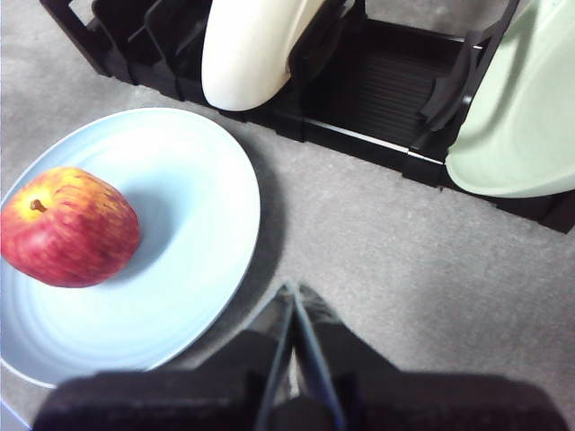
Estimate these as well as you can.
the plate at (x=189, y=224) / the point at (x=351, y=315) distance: 126 millimeters
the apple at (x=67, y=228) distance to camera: 220 millimeters
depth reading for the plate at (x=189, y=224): 281 millimeters
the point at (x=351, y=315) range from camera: 240 millimeters
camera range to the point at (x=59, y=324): 262 millimeters
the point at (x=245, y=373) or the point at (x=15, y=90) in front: the point at (x=245, y=373)
